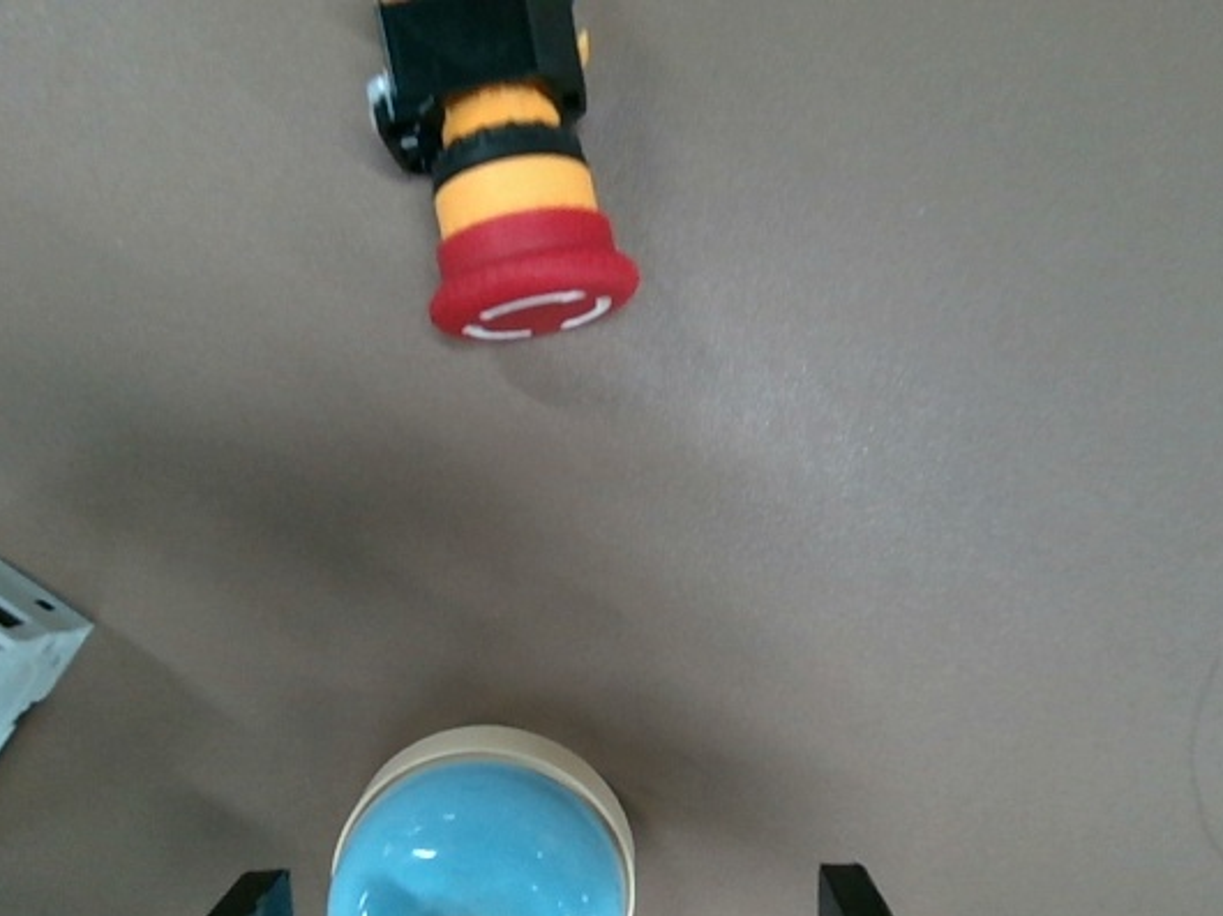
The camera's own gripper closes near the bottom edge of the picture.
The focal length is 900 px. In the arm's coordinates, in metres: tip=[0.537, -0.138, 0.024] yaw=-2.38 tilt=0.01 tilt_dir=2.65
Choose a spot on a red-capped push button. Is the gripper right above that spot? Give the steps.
Red-capped push button: pixel (524, 275)
Where the gripper would land: (555, 882)
Gap right in the picture ~ -0.003 m
Gap up in the picture ~ 0.107 m
Picture right, in the arm's axes = (cos(yaw), sin(yaw)) = (cos(-2.38), sin(-2.38)) = (-0.724, -0.690)
Picture up, in the arm's axes = (-sin(yaw), cos(yaw)) = (0.690, -0.724)
Move = gap right * picture right + gap up * picture up = -0.003 * (-0.724, -0.690) + 0.107 * (0.690, -0.724) = (0.076, -0.075) m
New position = tip + move = (0.537, -0.138) + (0.076, -0.075) = (0.613, -0.213) m
Distance to move = sqrt(0.076**2 + (-0.075)**2) = 0.107 m
Lined up (within 0.02 m)? 0.107 >= 0.02, so no
